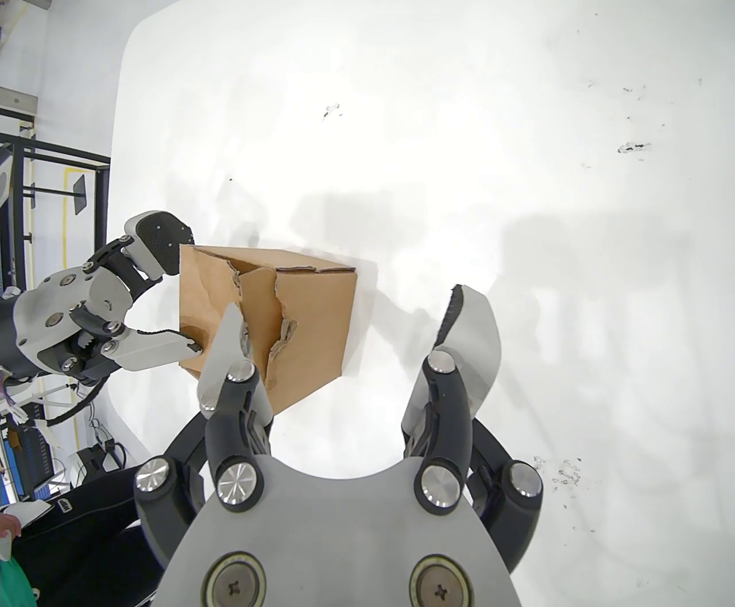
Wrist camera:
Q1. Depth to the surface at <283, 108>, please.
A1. about 21.3 centimetres

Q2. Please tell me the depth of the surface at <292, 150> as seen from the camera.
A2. about 21.4 centimetres

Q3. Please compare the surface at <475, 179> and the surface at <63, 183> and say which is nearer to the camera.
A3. the surface at <475, 179>

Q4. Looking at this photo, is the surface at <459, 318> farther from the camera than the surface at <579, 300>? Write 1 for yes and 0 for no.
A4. 0

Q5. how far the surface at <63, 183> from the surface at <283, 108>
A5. about 310.8 centimetres

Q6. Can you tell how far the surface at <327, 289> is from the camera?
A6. about 17.4 centimetres

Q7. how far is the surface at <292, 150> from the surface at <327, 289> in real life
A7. about 12.3 centimetres

